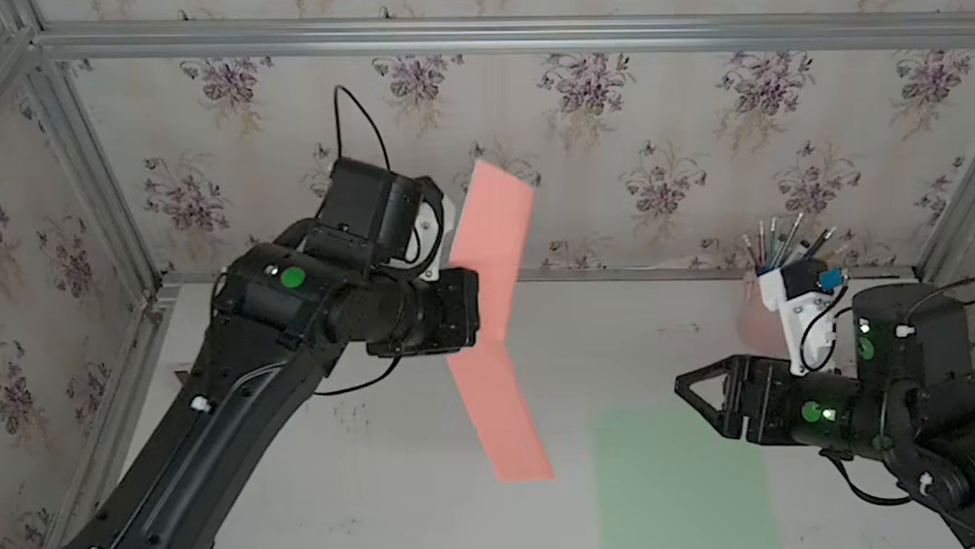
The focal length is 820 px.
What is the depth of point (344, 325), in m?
0.519
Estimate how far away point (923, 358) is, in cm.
52.0
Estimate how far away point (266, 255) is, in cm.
52.3
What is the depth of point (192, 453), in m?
0.460
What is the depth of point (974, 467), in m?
0.486
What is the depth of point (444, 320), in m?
0.665
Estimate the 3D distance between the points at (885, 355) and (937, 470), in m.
0.085
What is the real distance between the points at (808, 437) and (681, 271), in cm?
66.7
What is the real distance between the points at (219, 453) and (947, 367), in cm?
45.0
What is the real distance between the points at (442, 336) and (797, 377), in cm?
27.8
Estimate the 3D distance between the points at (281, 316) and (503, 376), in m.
0.326
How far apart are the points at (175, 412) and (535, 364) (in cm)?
38.5
